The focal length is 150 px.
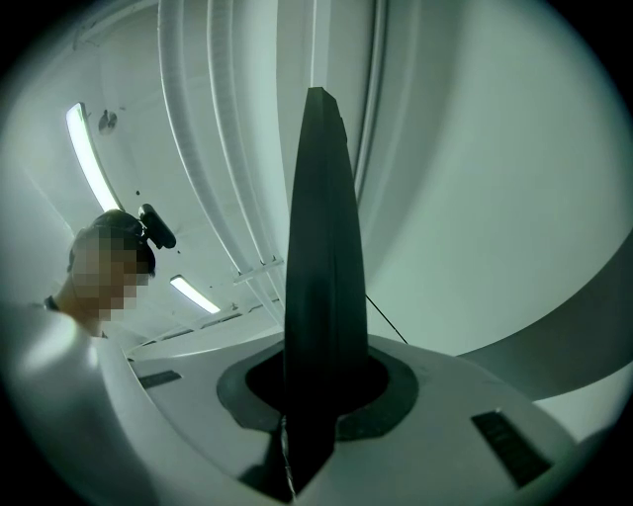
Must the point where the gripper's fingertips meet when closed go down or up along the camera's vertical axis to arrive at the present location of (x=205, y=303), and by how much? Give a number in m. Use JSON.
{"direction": "down", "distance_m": 0.727}

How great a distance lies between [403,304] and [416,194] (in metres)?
0.596

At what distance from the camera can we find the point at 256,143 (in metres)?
0.634

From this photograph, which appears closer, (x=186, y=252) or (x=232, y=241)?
(x=232, y=241)

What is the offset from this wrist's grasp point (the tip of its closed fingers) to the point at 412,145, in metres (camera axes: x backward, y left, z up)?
(-0.302, -0.347, 0.437)

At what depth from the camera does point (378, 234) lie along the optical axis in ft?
2.488

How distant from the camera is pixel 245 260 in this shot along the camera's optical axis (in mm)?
1016

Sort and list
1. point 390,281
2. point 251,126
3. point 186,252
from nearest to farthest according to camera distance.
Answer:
point 251,126 < point 390,281 < point 186,252

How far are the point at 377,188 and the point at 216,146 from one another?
36.01 inches

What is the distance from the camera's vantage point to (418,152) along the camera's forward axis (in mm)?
404

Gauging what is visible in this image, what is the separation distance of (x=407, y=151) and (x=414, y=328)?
2.905 ft

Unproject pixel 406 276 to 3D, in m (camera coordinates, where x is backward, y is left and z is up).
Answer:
(-0.679, -0.449, -0.114)

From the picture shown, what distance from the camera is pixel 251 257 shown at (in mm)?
1111

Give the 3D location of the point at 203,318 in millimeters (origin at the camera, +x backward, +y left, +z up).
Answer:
(-2186, 2055, -1177)

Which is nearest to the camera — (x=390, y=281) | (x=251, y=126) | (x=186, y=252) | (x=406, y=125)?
(x=406, y=125)

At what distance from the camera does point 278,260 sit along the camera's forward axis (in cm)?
114.8

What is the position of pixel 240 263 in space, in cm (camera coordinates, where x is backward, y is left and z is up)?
(-99.9, 54.5, -7.0)

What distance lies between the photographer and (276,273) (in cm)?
125.7

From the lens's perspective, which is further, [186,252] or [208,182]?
[186,252]

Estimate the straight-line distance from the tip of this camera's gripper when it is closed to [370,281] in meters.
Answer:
0.943

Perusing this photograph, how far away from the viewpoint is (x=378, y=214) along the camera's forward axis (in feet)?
2.317

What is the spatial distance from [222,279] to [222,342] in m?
1.515

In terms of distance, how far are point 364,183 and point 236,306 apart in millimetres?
2736

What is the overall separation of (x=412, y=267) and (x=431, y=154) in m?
0.478

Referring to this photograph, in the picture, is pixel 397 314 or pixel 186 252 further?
pixel 186 252

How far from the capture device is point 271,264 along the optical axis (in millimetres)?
1126

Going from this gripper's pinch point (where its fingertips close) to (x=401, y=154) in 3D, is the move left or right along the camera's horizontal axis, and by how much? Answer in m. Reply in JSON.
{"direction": "right", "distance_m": 0.325}
